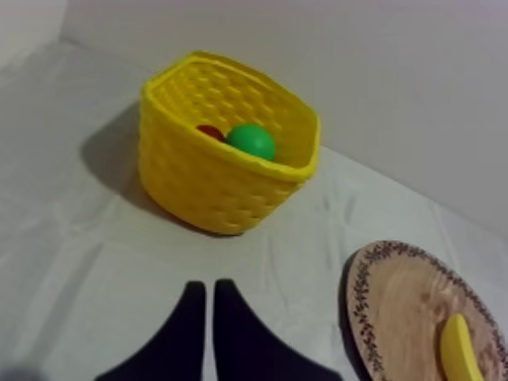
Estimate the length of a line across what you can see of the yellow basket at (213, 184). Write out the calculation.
Actual size ≈ 17.6 cm
Edges: (143, 92), (290, 194)
Size in pixels = √((290 - 143)² + (194 - 92)²) = 179 px
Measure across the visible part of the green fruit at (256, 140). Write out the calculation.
Actual size ≈ 6.0 cm
Edges: (231, 131), (274, 147)
Size in pixels = √((274 - 231)² + (147 - 131)²) = 46 px
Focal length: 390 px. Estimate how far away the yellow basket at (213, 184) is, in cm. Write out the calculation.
Distance = focal length × actual size / size in pixels = 390 × 17.6 / 179 = 38.3 cm
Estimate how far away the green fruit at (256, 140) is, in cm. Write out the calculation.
Distance = focal length × actual size / size in pixels = 390 × 6.0 / 46 = 50.9 cm
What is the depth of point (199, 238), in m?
0.42
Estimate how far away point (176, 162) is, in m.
0.37
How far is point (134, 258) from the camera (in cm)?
36.5
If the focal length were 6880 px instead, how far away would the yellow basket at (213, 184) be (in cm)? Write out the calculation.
Distance = focal length × actual size / size in pixels = 6880 × 17.6 / 179 = 676.5 cm
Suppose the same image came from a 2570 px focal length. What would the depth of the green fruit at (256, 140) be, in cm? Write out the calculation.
Distance = focal length × actual size / size in pixels = 2570 × 6.0 / 46 = 335.2 cm
